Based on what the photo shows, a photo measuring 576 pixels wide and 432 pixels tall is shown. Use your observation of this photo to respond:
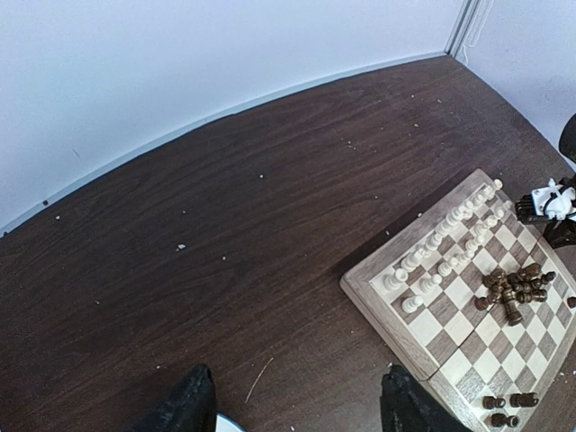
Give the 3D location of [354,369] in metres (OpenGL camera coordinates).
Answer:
(0.060, -0.151, -0.288)

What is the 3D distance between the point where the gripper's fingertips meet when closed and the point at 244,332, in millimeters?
223

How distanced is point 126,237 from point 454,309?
401mm

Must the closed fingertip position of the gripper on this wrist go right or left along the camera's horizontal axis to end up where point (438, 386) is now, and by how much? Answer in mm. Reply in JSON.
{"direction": "right", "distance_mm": 144}

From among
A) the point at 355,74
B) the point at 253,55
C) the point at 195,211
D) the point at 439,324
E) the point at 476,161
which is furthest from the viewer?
the point at 355,74

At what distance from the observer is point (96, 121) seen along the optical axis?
348 millimetres

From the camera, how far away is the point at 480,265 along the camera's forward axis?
1.066 feet

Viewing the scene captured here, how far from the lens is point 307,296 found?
12.76 inches

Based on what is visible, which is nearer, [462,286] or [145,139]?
[462,286]

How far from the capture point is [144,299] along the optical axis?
1.011ft

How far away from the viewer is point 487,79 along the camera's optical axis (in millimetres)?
621

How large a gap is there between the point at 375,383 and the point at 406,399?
24.7 centimetres

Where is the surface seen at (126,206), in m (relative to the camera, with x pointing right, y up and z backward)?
(-0.227, 0.024, -0.363)

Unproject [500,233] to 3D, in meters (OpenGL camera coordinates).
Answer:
(0.277, -0.012, -0.348)

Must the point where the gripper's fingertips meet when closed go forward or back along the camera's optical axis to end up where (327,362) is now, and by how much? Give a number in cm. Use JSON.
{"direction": "forward", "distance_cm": 19.8}

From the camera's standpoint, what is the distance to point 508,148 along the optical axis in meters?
0.47

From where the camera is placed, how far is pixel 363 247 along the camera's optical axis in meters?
0.36

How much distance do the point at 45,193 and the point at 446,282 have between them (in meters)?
0.58

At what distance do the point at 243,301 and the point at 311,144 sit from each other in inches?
9.52

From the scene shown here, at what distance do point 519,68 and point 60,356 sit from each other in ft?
3.31

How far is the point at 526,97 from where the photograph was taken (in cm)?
54.3

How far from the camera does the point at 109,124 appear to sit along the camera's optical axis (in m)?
0.36

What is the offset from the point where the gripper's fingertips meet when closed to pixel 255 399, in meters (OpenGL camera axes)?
(-0.042, -0.122, -0.175)

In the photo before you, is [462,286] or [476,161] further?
[476,161]

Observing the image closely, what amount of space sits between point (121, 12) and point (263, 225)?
320mm

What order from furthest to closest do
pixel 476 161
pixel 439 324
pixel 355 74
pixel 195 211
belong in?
pixel 355 74
pixel 476 161
pixel 195 211
pixel 439 324

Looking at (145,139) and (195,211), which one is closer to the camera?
(195,211)
